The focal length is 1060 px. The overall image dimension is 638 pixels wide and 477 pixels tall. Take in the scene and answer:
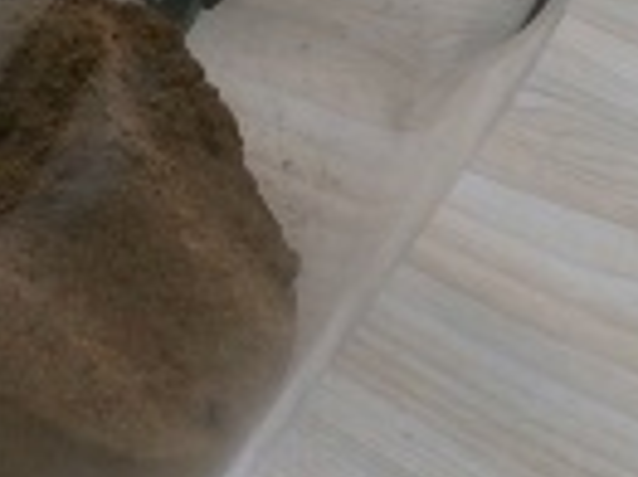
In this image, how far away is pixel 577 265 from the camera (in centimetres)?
12.0

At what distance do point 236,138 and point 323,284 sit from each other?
0.041 ft

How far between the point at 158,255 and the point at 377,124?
1.2cm

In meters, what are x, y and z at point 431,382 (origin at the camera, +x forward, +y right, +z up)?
(0.098, 0.009, -0.013)

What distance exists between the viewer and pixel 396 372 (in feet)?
0.319

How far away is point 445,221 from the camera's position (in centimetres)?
11.6

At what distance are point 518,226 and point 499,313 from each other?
0.049 feet

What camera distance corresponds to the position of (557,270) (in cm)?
11.8

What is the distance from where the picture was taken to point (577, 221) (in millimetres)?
126

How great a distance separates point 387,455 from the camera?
0.295 ft

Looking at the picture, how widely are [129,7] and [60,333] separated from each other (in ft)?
0.067

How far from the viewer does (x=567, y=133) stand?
139mm

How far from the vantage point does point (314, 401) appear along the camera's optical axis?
0.091 metres

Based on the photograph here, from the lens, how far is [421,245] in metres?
0.111

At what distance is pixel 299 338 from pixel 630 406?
0.056m

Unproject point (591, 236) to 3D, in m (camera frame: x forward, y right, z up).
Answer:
(0.125, 0.029, 0.000)

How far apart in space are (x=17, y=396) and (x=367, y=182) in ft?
0.078

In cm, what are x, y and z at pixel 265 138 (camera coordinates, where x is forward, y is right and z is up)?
(4.8, -0.3, 0.4)
